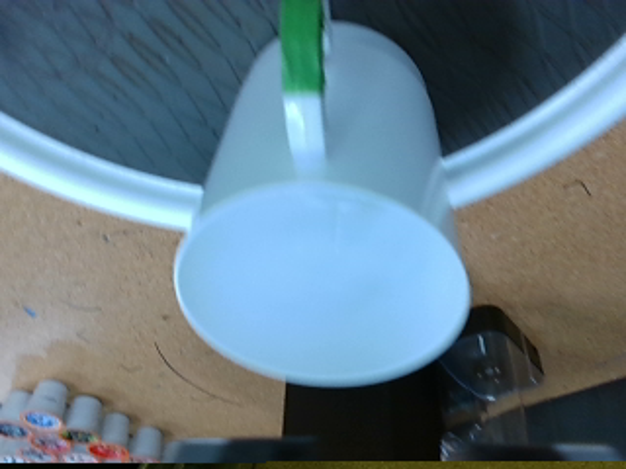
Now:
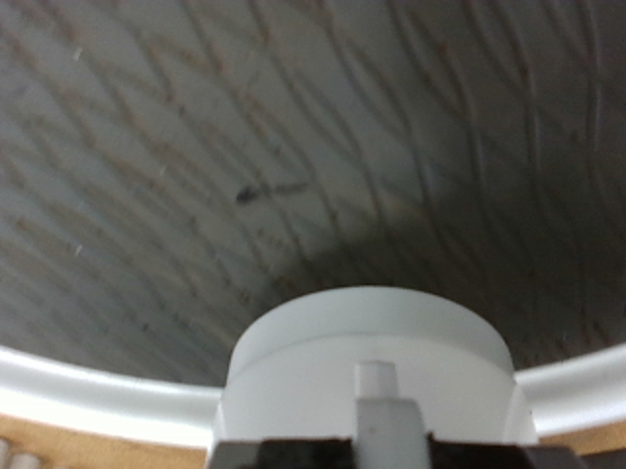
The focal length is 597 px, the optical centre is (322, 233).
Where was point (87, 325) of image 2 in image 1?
[174, 133]
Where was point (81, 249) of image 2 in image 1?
[168, 58]
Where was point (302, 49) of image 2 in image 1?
out of view
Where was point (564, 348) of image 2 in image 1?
[508, 111]
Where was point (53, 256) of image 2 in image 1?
[150, 68]
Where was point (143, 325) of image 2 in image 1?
[212, 128]
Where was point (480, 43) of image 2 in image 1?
out of view
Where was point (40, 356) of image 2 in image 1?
[142, 169]
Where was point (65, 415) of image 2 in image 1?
[162, 211]
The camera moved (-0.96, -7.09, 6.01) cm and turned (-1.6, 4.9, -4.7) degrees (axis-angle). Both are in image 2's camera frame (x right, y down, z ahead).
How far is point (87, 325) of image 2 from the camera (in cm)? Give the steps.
Match in image 1: (174, 133)
Lens distortion: small
Without the rotation = (174, 133) rotated by (1.6, -4.9, 4.7) degrees = (127, 99)
Parallax in y = 99 - 325 = -226 px
Pixels from centre = 99 - 233 = -134 px
Depth = (focal length * move down - pixels from centre * move ahead) / parallax = (597 * (-7.09) - (-134) * 6.01) / (-226) = (-4232.73 - (-805.34)) / (-226) = -3427.39 / (-226) = 15.2 cm
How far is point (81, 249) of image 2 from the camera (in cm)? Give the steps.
Match in image 1: (168, 58)
Lens distortion: small
Without the rotation = (168, 58) rotated by (1.6, -4.9, 4.7) degrees = (127, 20)
Parallax in y = 20 - 249 = -229 px
Pixels from centre = 20 - 233 = -213 px
Depth = (focal length * move down - pixels from centre * move ahead) / parallax = (597 * (-7.09) - (-213) * 6.01) / (-229) = (-4232.73 - (-1280.13)) / (-229) = -2952.6 / (-229) = 12.9 cm
